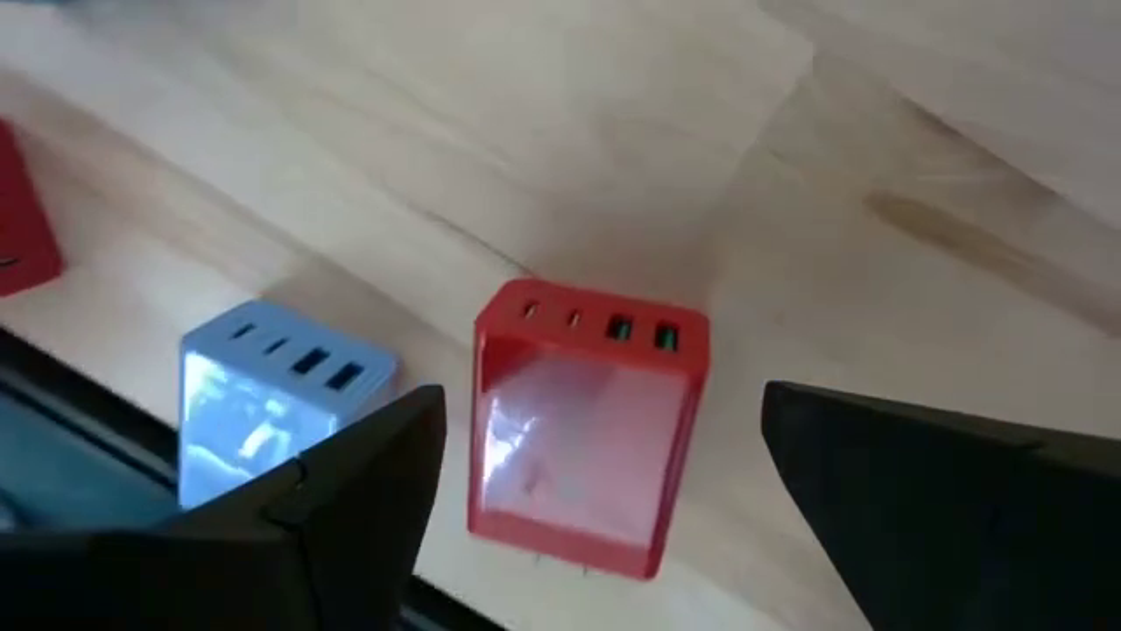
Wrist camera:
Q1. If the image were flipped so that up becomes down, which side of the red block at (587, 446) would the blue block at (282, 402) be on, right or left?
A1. left

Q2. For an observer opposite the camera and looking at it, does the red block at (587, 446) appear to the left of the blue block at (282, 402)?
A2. yes

